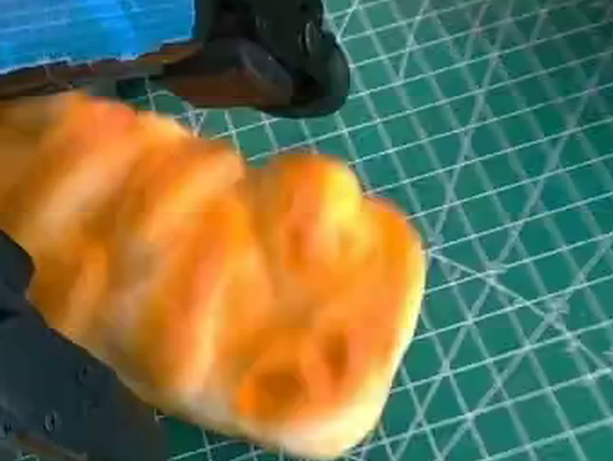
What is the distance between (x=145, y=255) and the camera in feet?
0.41

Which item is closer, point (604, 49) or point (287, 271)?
point (287, 271)

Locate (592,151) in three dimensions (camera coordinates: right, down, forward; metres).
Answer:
(0.072, -0.021, 0.192)

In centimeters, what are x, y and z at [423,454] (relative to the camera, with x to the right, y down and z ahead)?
(2.4, 4.7, 16.2)

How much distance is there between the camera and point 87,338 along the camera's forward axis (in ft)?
0.40

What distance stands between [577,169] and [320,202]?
0.288ft

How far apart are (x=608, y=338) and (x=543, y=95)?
0.214 ft

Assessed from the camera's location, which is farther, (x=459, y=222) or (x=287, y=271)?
(x=459, y=222)

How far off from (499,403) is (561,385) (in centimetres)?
1.4

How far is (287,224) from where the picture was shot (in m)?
0.13

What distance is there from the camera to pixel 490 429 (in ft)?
0.54

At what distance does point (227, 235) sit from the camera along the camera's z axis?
12.8 cm

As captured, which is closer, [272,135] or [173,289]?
[173,289]

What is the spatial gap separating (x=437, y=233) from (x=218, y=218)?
0.07m

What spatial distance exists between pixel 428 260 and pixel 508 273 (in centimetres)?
1.9

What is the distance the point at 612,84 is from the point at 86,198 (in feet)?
0.48

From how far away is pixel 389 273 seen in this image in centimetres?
13.5

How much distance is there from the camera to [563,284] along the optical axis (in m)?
0.18

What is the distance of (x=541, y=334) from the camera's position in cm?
17.3

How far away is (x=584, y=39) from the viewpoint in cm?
20.6

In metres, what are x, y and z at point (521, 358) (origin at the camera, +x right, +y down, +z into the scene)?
(0.047, 0.028, 0.171)
